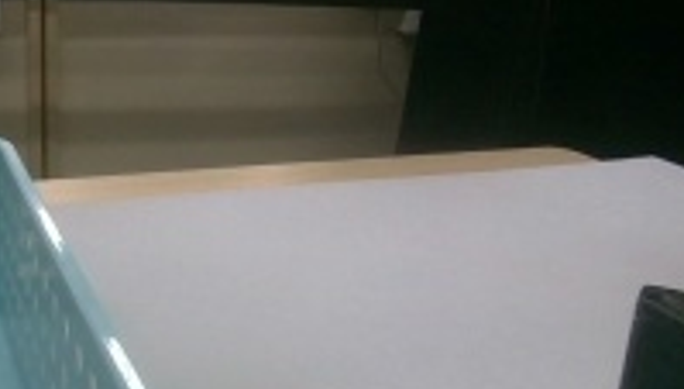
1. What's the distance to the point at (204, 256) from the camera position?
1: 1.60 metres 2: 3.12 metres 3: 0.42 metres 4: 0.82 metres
3
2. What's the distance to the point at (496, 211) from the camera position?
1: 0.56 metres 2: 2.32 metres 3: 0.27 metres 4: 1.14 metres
1
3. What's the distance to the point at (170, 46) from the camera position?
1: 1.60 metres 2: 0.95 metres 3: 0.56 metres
1
